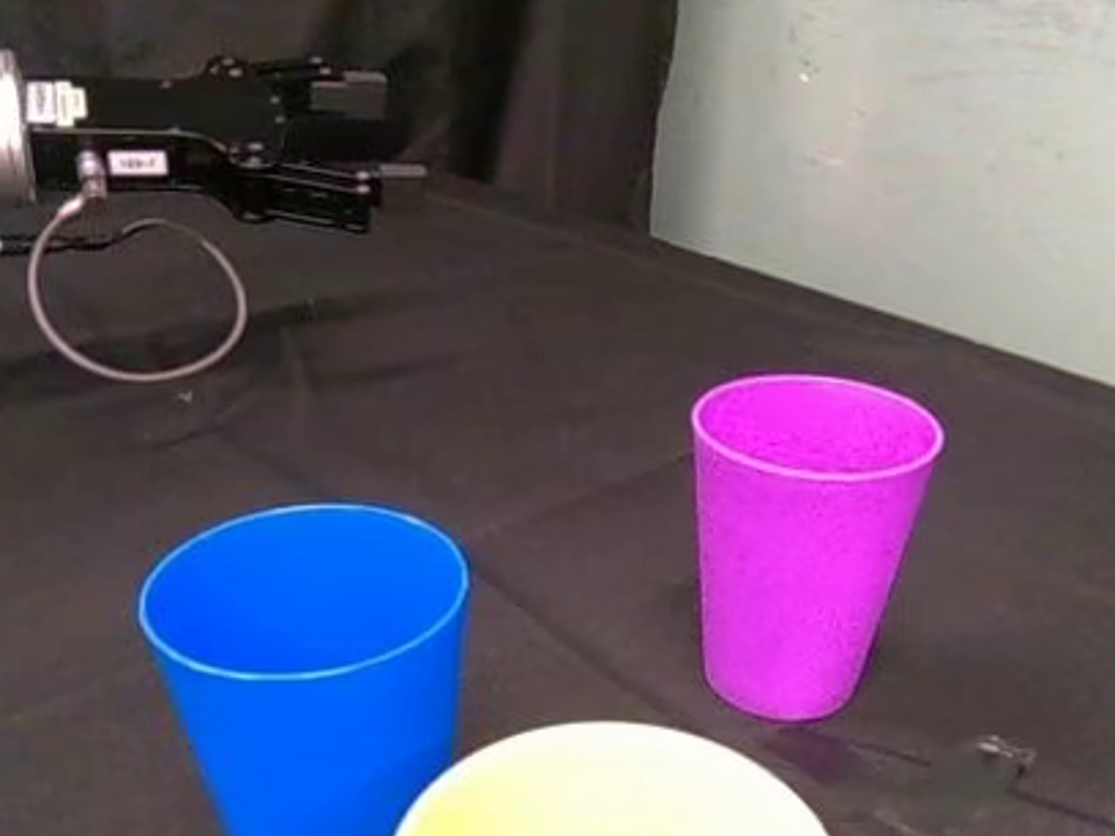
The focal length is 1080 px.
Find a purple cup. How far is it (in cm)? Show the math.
Position in the image: (840, 433)
Opposite edges: (817, 378), (817, 717)
Apparent size = 717 - 378 = 339 px
Real size: about 9.5 cm
Depth = focal length * real size / apparent size = 1080 * 9.5 / 339 = 30.3 cm
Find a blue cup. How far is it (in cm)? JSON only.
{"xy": [304, 629], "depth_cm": 25.0}
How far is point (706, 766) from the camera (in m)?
0.169
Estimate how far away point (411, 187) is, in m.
0.438
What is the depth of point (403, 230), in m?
0.733
